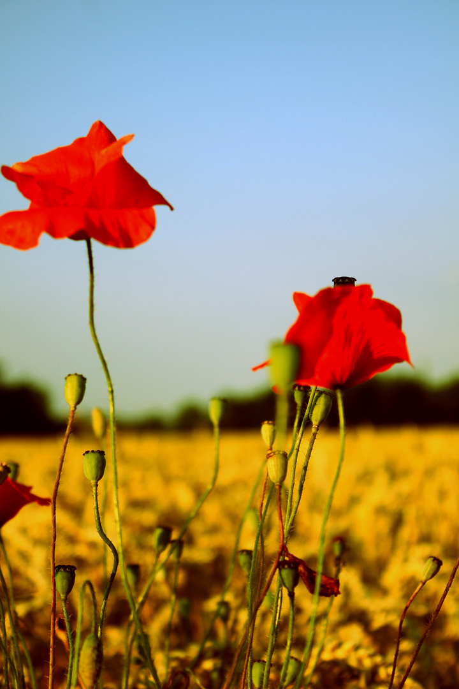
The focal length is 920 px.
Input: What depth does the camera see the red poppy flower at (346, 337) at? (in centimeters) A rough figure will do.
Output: The depth of the red poppy flower at (346, 337) is 37 cm.
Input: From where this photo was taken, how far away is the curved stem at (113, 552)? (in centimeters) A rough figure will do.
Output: The depth of the curved stem at (113, 552) is 37 cm.
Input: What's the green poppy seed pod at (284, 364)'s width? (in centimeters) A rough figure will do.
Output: The breadth of the green poppy seed pod at (284, 364) is about 1 cm.
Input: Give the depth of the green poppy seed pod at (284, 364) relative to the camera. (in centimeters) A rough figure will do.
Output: Along the camera's viewing axis, the green poppy seed pod at (284, 364) is 32 cm out.
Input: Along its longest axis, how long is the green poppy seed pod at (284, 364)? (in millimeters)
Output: Tip to tip, the green poppy seed pod at (284, 364) measures about 18 mm.
